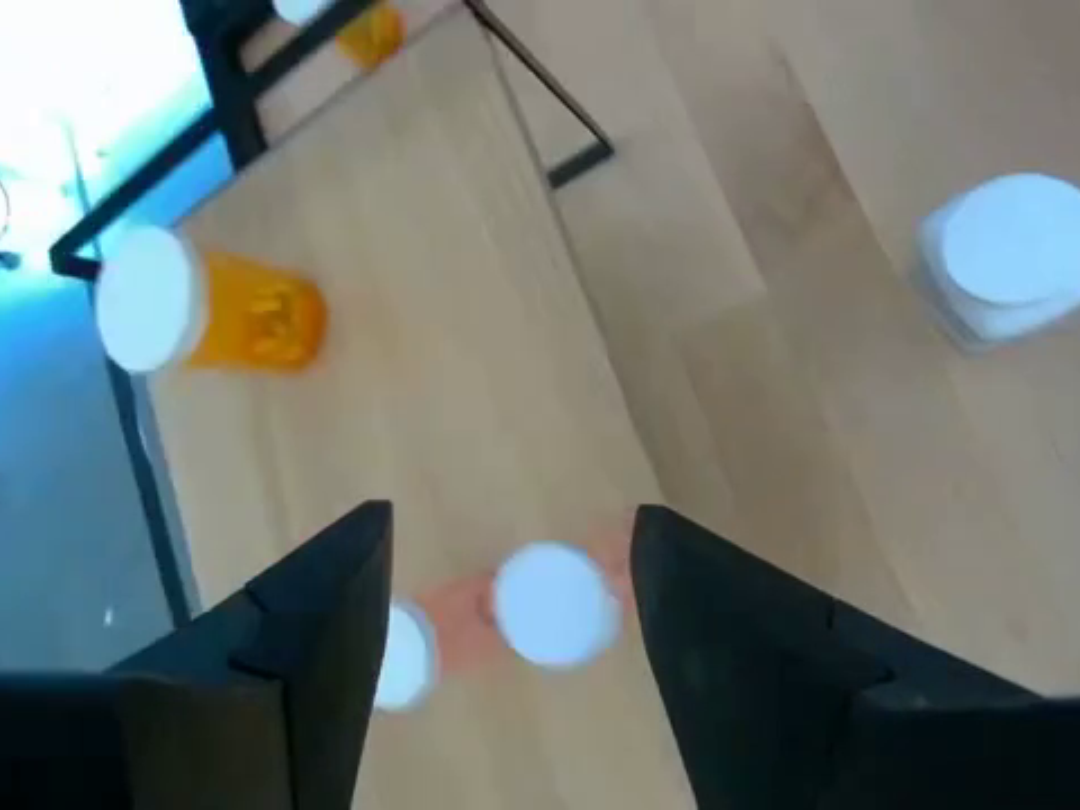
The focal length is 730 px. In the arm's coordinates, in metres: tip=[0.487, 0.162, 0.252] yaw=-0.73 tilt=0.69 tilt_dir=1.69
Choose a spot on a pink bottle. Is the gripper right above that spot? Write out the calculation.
Pink bottle: at (550, 606)
Spot straight below the gripper: (777, 494)
Error right in the image ≈ -0.018 m
Error up in the image ≈ -0.019 m
Image right, in the arm's axes = (cos(yaw), sin(yaw)) = (cos(-0.73), sin(-0.73)) = (0.745, -0.667)
Image up, in the arm's axes = (-sin(yaw), cos(yaw)) = (0.667, 0.745)
Move = error right × image right + error up × image up = -0.018 × (0.745, -0.667) + (-0.019) × (0.667, 0.745) = (-0.026, -0.002) m
Goal = tip + move = (0.487, 0.162) + (-0.026, -0.002) = (0.461, 0.160) m
Distance to move = √((-0.026)² + (-0.002)²) = 0.026 m
Lined up (within 0.02 m)? 0.026 ≥ 0.02, so no
